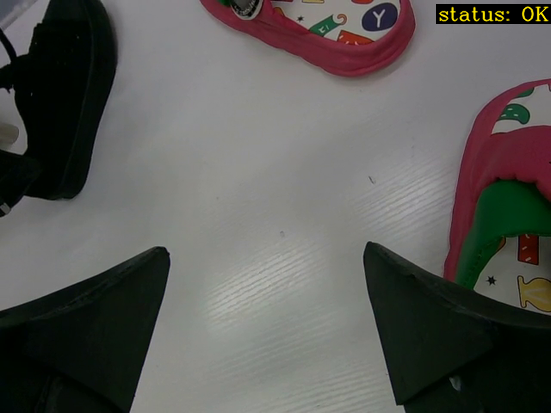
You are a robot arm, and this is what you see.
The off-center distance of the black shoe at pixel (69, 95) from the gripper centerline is 8.5 inches to the left.
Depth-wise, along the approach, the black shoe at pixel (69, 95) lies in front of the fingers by 9.6 inches.
